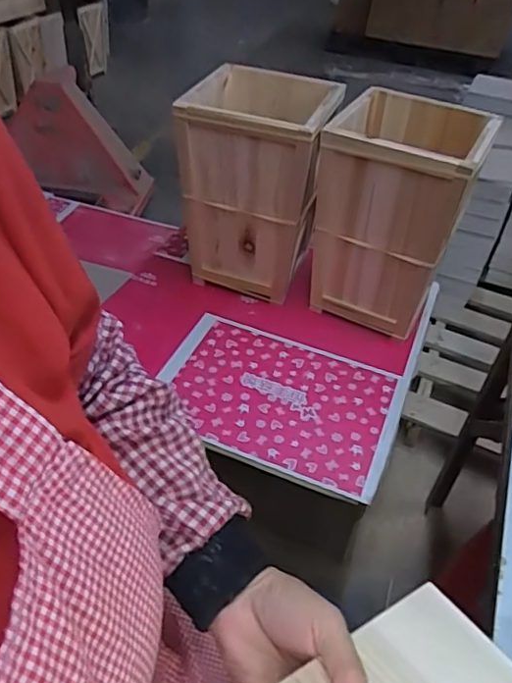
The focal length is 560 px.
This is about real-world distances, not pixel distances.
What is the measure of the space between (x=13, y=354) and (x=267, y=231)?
850 mm

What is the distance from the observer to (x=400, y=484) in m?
1.35

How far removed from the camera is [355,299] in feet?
3.57

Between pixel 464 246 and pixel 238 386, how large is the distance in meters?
0.91

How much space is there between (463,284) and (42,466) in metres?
1.65

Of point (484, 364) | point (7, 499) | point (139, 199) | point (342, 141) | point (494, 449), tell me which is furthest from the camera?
point (139, 199)

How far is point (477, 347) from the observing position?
5.191 feet

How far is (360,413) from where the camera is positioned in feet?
3.16

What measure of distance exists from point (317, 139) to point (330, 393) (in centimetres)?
42.7

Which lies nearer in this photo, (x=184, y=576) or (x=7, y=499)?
(x=7, y=499)

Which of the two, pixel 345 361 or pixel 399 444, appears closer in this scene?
pixel 345 361

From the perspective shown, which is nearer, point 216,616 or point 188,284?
point 216,616

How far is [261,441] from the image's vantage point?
2.982 feet

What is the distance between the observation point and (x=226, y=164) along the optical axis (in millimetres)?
966

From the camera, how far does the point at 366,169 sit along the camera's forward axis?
0.90 metres

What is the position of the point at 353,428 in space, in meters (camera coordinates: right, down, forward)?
(0.165, 0.147, 0.940)

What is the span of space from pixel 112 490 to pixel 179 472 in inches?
6.25

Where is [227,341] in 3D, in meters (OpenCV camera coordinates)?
(-0.056, 0.001, 1.069)

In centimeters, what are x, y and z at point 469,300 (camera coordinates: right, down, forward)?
(66.4, -12.7, 173.7)

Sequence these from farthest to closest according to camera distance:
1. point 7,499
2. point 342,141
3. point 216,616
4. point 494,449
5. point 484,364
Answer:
point 484,364
point 494,449
point 342,141
point 216,616
point 7,499

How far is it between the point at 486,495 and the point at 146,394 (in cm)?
119.4

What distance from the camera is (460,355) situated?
1.57 meters

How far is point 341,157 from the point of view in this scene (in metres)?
0.91
